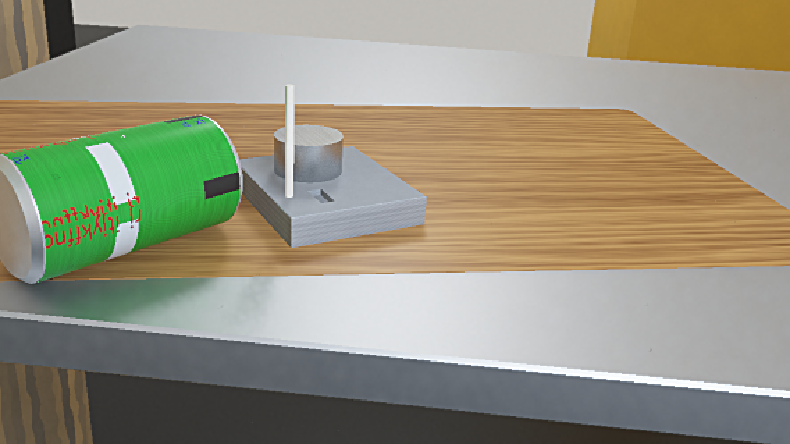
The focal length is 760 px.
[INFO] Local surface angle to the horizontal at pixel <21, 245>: 90°
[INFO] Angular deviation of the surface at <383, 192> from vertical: 90°
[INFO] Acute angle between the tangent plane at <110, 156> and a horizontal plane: 31°
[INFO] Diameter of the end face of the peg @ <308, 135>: 4.5 centimeters
